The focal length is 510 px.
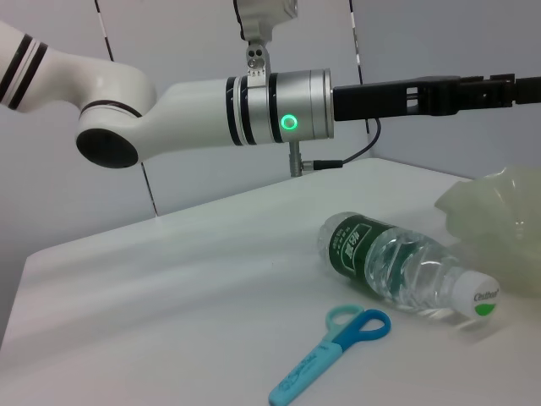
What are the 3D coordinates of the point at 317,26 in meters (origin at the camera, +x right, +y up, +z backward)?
(0.068, 0.294, -0.853)

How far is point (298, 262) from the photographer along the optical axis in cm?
54.8

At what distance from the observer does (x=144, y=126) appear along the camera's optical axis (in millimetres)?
430

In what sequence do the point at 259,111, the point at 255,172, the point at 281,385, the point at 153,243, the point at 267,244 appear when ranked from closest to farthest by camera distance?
the point at 281,385
the point at 259,111
the point at 267,244
the point at 153,243
the point at 255,172

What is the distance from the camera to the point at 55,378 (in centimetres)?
42.1

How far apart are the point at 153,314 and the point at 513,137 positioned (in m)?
0.458

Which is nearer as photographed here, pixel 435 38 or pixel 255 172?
pixel 435 38

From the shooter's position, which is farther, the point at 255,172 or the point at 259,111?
the point at 255,172

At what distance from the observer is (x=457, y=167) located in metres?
0.727

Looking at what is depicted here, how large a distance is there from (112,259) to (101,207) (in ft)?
0.559

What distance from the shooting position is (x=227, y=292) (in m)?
0.512

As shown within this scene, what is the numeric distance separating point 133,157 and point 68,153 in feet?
1.273

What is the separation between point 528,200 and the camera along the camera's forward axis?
0.514 metres

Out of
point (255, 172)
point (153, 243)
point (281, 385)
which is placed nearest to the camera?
point (281, 385)

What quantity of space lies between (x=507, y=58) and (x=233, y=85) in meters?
0.351

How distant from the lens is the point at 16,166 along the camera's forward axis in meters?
0.761

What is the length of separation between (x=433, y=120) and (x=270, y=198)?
0.268m

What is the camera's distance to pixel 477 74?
0.640m

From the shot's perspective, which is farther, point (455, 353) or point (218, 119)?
point (218, 119)

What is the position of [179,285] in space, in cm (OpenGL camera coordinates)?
(-10.4, -8.8, -55.1)

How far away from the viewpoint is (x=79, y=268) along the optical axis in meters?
0.663

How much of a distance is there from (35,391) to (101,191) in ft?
1.453

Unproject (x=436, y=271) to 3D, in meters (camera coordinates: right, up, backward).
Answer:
(0.118, -0.050, -0.380)
